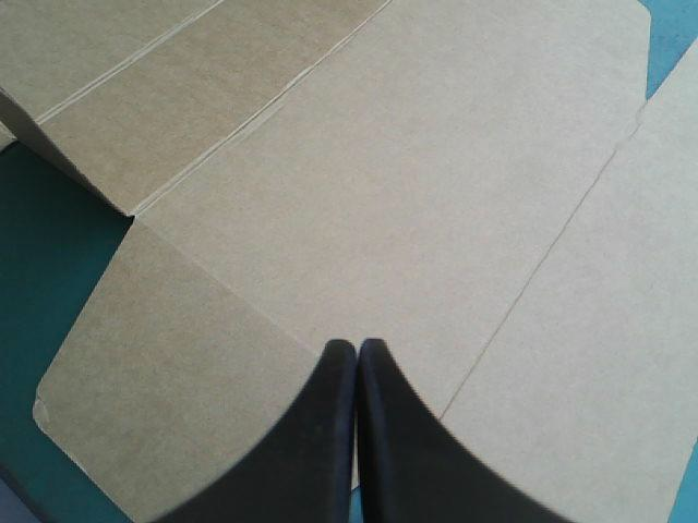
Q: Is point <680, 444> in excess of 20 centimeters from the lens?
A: Yes
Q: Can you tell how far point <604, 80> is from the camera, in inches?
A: ~14.6 inches
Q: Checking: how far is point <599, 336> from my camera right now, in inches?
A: ~10.7 inches
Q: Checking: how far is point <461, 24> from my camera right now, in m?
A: ~0.389 meters
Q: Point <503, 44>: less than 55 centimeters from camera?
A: Yes
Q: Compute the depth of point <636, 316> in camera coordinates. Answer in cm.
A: ~27.9 centimeters
